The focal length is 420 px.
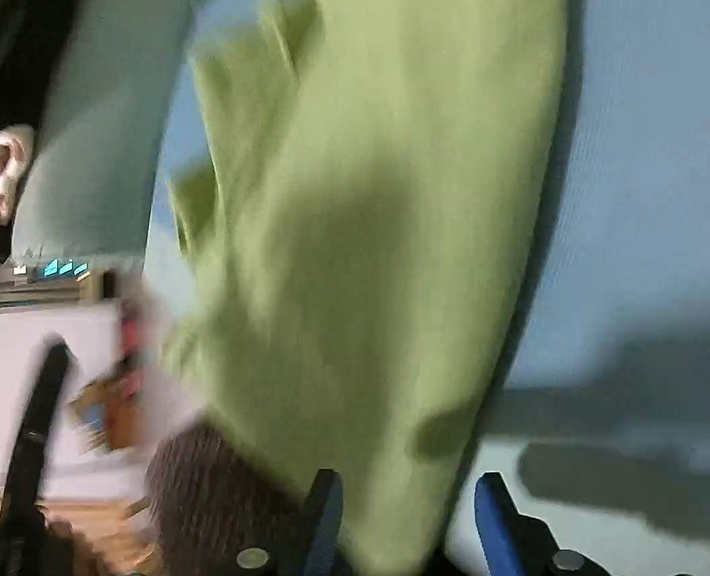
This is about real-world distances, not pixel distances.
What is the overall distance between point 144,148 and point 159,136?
0.022 meters

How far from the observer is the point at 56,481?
272.8 centimetres

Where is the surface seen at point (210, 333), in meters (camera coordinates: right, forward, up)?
(-0.096, 0.264, -0.027)

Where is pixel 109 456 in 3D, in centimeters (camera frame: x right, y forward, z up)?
(-227.9, 306.2, -138.5)

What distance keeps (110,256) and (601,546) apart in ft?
1.794

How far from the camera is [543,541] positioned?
0.267 ft

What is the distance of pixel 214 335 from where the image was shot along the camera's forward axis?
0.856 feet

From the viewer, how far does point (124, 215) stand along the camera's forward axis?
451 mm

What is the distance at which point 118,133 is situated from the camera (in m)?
0.411

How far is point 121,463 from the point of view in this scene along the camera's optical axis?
312.6cm

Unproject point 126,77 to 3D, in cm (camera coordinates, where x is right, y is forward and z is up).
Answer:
(-27.0, 39.0, 25.9)

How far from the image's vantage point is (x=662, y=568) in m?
0.089

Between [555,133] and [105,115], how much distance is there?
1.565 feet

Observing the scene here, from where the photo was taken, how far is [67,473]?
2.809m

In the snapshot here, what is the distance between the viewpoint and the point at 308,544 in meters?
0.087
